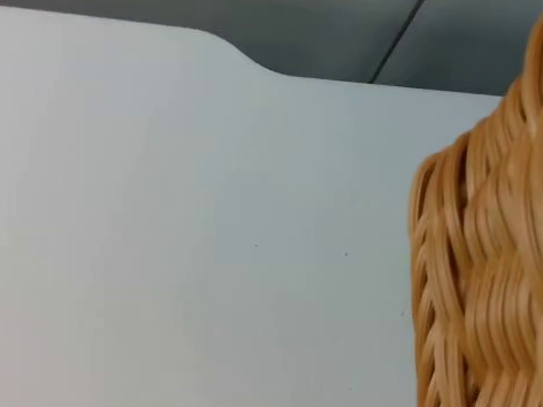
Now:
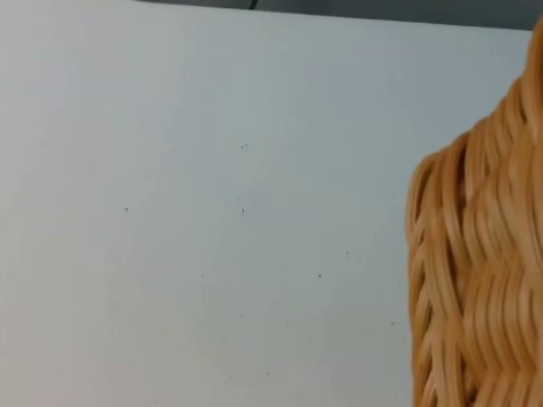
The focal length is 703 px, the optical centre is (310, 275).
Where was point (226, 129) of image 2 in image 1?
[341, 174]
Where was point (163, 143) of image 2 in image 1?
[290, 182]
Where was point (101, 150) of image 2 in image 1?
[242, 185]
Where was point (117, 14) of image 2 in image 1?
[266, 72]
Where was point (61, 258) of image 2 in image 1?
[204, 268]
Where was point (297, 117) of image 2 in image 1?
[401, 168]
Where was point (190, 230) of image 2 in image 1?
[302, 255]
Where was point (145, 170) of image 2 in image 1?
[273, 204]
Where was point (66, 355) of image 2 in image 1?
[201, 343]
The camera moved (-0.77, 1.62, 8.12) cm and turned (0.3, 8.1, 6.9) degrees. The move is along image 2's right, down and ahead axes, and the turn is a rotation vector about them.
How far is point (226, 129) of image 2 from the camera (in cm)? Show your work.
Match in image 1: (341, 174)
Lens distortion: small
Without the rotation = (341, 174) rotated by (-0.3, -8.1, -6.9) degrees = (229, 180)
Shift in y = 180 - 129 = 51 px
Pixels from centre = 180 - 275 = -95 px
Depth = (focal length * move down - pixels from centre * move ahead) / shift = (703 * 1.62 - (-95) * 8.12) / 51 = (1138.86 - (-771.4)) / 51 = 1910.26 / 51 = 37.5 cm
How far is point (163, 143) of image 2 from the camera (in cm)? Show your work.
Match in image 1: (290, 182)
Lens distortion: small
Without the rotation = (290, 182) rotated by (-0.3, -8.1, -6.9) degrees = (179, 194)
Shift in y = 194 - 143 = 51 px
Pixels from centre = 194 - 275 = -81 px
Depth = (focal length * move down - pixels from centre * move ahead) / shift = (703 * 1.62 - (-81) * 8.12) / 51 = (1138.86 - (-657.72)) / 51 = 1796.58 / 51 = 35.2 cm
